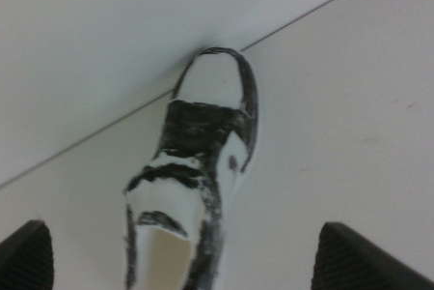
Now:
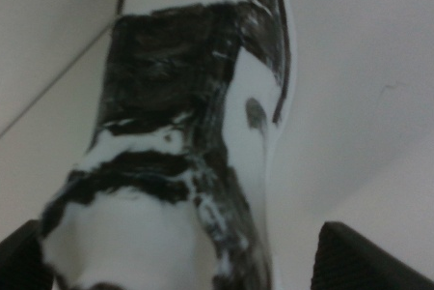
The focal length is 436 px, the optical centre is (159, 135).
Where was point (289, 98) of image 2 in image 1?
[251, 162]
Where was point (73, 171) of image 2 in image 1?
[146, 166]
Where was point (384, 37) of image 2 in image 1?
[306, 143]
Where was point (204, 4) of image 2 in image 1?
[219, 106]
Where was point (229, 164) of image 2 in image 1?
[216, 180]
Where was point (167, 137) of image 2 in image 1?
[192, 161]
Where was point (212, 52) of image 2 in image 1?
[219, 129]
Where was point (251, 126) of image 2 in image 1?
[230, 167]
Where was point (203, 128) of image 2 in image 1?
[209, 161]
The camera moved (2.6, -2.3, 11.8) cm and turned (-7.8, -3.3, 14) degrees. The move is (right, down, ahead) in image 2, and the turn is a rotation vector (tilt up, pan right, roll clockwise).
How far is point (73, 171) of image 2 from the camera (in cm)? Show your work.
In image 1: (146, 166)
Lens distortion: small
With the camera's turn undone = (146, 166) rotated by (7.8, 3.3, -14) degrees = (172, 106)
Disparity in x = 172 - 73 = 99 px
Pixels from centre = 172 - 159 = 13 px
Depth = (focal length · move right - pixels from centre · move ahead) / disparity = (436 · 2.6 - 13 · 11.8) / 99 = (1133.6 - 153.4) / 99 = 980.2 / 99 = 9.9 cm
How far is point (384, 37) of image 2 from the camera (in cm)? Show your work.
In image 1: (306, 143)
Lens distortion: small
With the camera's turn undone = (306, 143) rotated by (7.8, 3.3, -14) degrees = (326, 43)
Disparity in x = 326 - 384 = -58 px
Pixels from centre = 326 - 159 = 167 px
Depth = (focal length · move right - pixels from centre · move ahead) / disparity = (436 · 2.6 - 167 · 11.8) / (-58) = (1133.6 - 1970.6) / (-58) = -837 / (-58) = 14.4 cm
